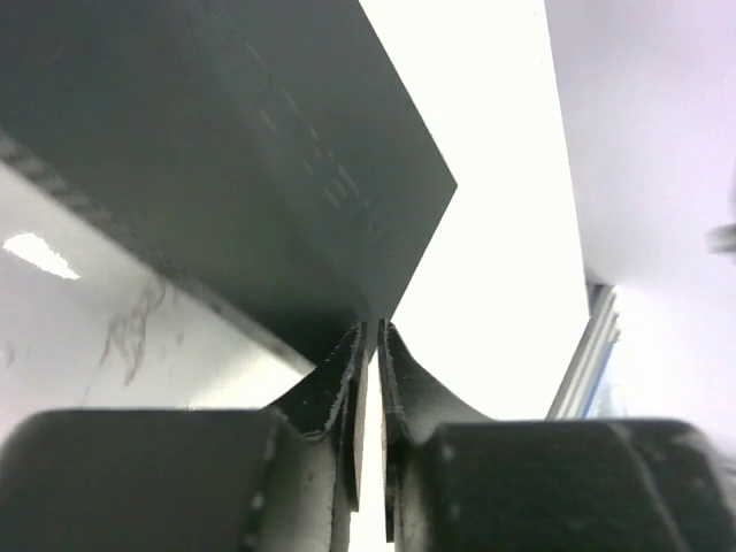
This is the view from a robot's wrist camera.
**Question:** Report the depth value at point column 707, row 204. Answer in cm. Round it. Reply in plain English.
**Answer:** From the viewpoint of this photo, point column 707, row 204 is 39cm away.

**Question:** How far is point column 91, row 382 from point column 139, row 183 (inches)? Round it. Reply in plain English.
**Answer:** The 3D distance between point column 91, row 382 and point column 139, row 183 comes to 2in.

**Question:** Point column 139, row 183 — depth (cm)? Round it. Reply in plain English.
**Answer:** The distance from the camera to point column 139, row 183 is 10cm.

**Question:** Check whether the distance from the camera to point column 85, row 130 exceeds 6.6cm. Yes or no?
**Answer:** Yes

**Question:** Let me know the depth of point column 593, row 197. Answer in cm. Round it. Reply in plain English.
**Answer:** The z-distance from the camera to point column 593, row 197 is 44cm.

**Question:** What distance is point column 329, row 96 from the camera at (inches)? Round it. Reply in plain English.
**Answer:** Point column 329, row 96 has a depth from the camera of 5in.

